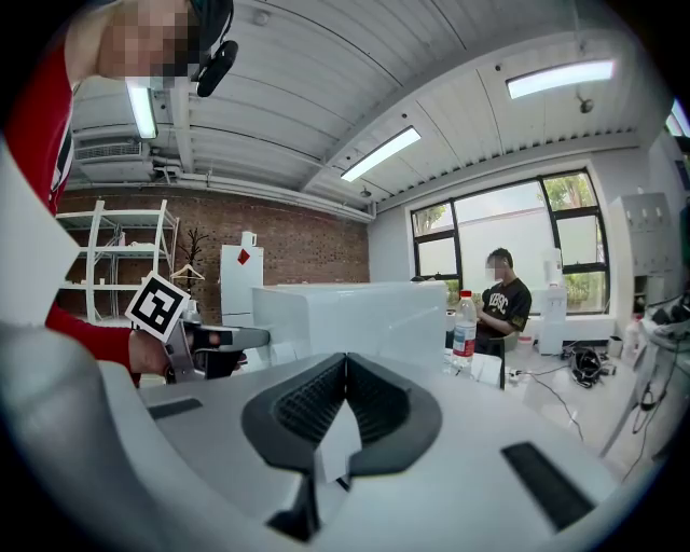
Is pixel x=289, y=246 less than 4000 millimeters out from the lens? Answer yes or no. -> yes
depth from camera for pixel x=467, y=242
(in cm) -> 244.8 centimeters
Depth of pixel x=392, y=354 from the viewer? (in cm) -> 17.5 centimeters
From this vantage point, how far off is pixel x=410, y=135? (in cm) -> 128.6 centimeters
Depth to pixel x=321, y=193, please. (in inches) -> 120.5 inches
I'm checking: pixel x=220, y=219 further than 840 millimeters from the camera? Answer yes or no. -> yes
